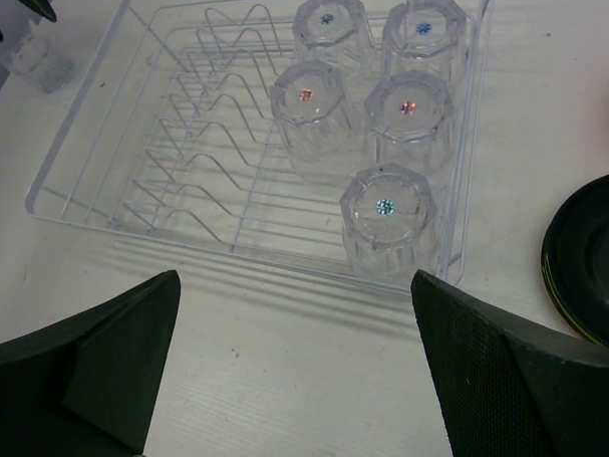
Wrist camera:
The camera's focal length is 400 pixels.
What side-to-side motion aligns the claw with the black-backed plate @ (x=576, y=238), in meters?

right by 0.221 meters

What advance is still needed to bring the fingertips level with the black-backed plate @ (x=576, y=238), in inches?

~4.1 inches

